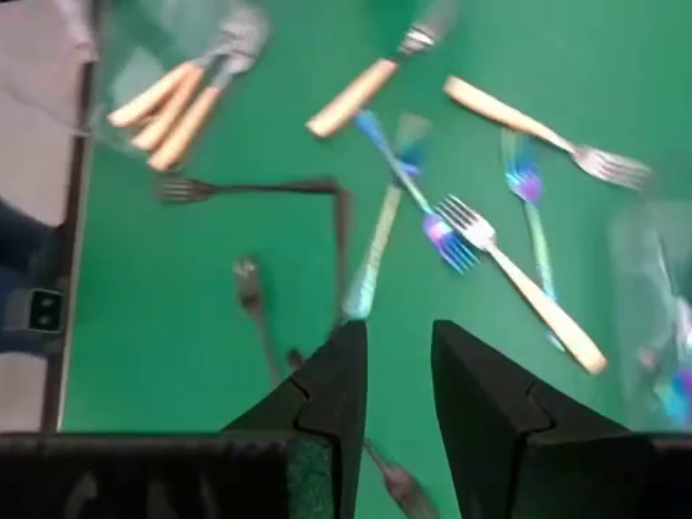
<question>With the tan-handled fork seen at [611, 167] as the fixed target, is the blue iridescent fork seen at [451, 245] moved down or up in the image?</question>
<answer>up</answer>
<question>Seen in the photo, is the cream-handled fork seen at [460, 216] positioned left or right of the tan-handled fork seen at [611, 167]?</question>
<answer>left</answer>
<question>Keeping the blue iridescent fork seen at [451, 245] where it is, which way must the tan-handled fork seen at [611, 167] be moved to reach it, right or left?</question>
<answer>left</answer>
